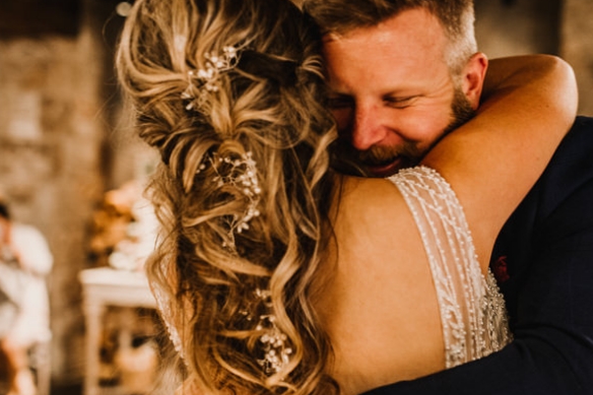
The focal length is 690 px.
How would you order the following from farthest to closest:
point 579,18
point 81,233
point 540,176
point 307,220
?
1. point 81,233
2. point 579,18
3. point 540,176
4. point 307,220

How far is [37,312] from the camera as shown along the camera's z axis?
204 inches

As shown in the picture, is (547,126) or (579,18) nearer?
(547,126)

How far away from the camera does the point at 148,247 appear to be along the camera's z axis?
199 inches

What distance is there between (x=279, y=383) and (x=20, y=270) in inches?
186

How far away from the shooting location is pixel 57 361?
5900 millimetres

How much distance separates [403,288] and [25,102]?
18.9 ft

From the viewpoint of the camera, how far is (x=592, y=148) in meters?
1.08

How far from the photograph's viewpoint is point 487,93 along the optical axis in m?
1.29

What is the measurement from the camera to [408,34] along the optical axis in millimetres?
1085

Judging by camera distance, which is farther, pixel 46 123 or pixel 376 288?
pixel 46 123

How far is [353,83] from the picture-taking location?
1082 millimetres

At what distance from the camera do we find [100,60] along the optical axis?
6089 millimetres

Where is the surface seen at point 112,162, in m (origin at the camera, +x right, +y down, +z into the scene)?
(-1.63, -0.30, 6.23)

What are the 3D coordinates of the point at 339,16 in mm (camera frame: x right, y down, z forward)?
(66, -272, 1064)

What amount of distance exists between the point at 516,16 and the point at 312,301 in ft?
17.9

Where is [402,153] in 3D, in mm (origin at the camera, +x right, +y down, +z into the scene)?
(176, -72, 1144)

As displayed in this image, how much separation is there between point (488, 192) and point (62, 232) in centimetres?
545

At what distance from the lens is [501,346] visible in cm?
104

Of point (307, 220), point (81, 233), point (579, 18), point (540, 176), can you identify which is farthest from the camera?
point (81, 233)

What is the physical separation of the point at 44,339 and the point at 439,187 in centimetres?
491

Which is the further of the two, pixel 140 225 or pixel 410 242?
pixel 140 225

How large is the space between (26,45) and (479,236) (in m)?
5.85
